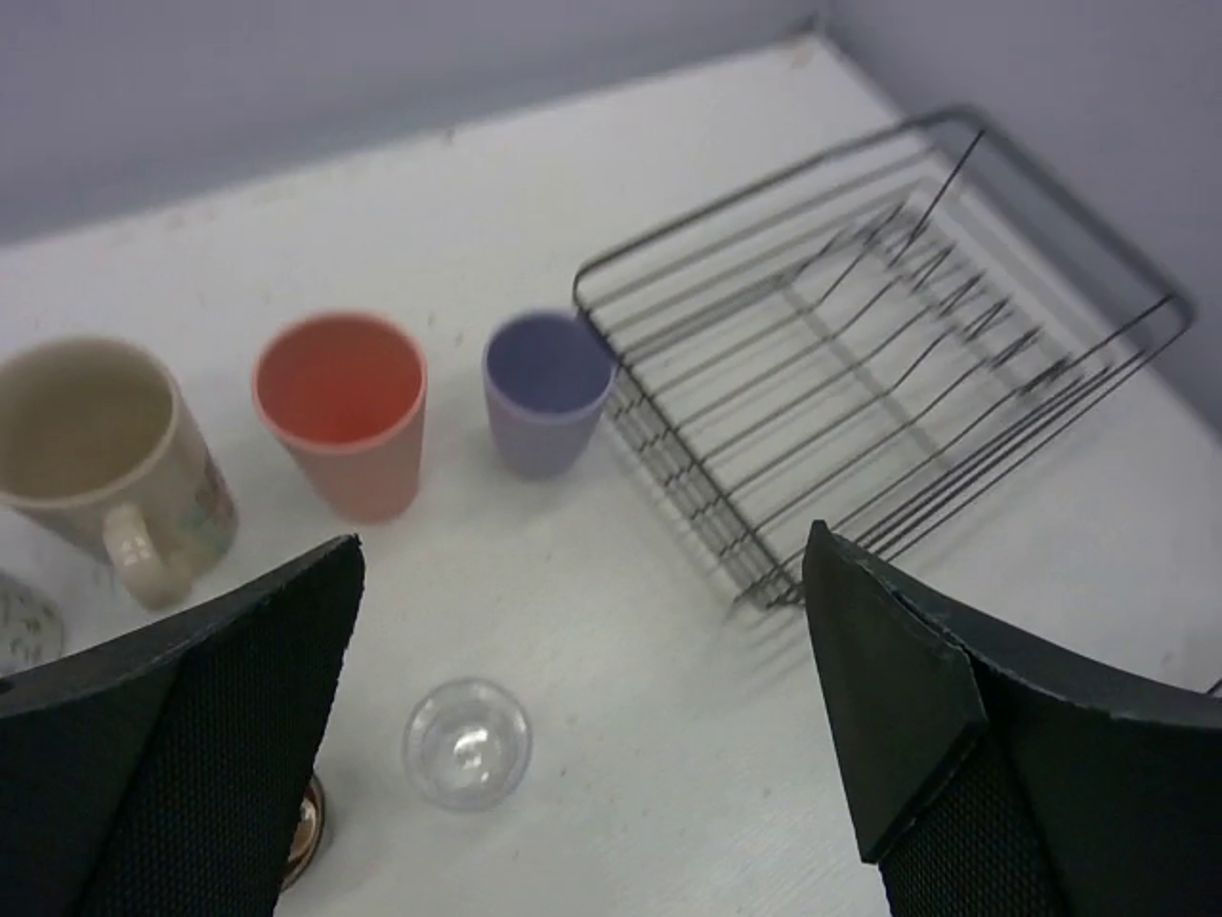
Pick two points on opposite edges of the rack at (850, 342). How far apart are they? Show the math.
Actual size: about 34.1 cm
Edge pixels: (762, 180), (992, 487)
Apparent size = sqrt((992 - 762)^2 + (487 - 180)^2) = 384 px
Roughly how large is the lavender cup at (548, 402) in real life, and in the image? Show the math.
Actual size: about 10.9 cm
Edge pixels: (548, 312), (548, 476)
Apparent size = 476 - 312 = 164 px
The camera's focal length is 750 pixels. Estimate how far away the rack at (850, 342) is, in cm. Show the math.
Depth = focal length * actual size / apparent size = 750 * 34.1 / 384 = 66.6 cm
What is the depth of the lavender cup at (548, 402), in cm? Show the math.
Depth = focal length * actual size / apparent size = 750 * 10.9 / 164 = 49.8 cm
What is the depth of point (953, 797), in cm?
9.1
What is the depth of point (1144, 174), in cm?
64.5
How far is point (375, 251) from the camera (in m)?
0.585
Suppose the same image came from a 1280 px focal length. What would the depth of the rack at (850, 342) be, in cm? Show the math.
Depth = focal length * actual size / apparent size = 1280 * 34.1 / 384 = 113.7 cm
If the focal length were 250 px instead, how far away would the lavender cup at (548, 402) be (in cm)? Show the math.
Depth = focal length * actual size / apparent size = 250 * 10.9 / 164 = 16.6 cm
